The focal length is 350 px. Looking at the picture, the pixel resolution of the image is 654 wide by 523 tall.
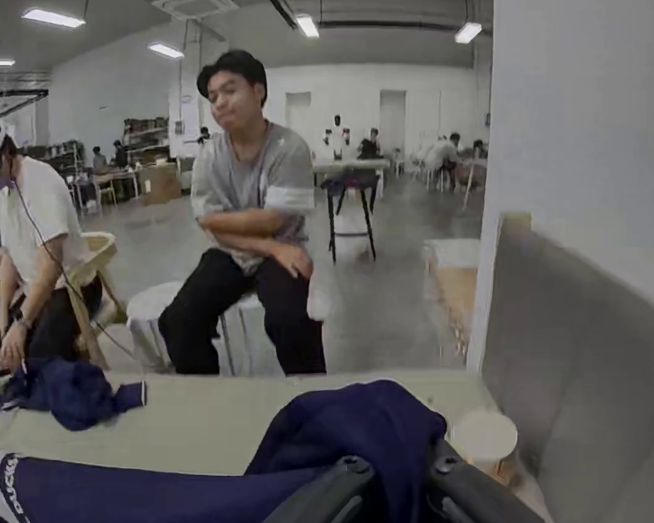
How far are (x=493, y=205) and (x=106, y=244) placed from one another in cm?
141.9

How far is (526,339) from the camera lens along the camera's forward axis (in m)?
0.50

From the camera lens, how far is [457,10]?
5881 millimetres

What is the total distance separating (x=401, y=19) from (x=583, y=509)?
26.711ft

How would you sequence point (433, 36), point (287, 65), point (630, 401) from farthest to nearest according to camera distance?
point (287, 65)
point (433, 36)
point (630, 401)

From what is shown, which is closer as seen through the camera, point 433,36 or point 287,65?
point 433,36

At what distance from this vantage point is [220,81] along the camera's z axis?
3.250ft

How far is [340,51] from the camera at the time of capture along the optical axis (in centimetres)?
641.3

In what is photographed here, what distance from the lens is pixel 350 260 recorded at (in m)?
2.96

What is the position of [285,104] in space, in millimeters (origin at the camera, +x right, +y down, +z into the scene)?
(-964, -3216, 6867)

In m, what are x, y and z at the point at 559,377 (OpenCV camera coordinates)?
(0.318, 0.161, 0.395)

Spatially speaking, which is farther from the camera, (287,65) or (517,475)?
(287,65)

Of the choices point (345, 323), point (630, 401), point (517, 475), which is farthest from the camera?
point (345, 323)

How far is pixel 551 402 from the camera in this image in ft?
1.34

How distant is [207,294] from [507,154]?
3.287 feet

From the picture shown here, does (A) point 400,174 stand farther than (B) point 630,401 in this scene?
Yes

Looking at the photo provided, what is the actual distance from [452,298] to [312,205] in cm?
125.9

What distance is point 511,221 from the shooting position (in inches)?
23.48

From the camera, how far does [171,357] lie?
1.03 metres

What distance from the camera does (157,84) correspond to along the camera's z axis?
6.77 meters

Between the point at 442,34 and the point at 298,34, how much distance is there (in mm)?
2931

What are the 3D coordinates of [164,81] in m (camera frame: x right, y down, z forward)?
(-3.753, -3.921, 6.763)

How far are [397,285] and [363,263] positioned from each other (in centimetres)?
49.7
